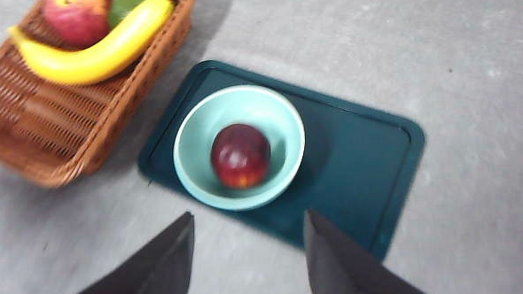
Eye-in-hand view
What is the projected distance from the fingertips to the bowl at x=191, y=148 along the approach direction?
~24.9cm.
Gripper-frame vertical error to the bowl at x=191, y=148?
Down: 8.6cm.
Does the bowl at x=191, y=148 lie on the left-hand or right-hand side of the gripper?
Left.
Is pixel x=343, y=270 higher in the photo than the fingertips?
No.
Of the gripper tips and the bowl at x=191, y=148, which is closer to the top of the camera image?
The bowl at x=191, y=148.
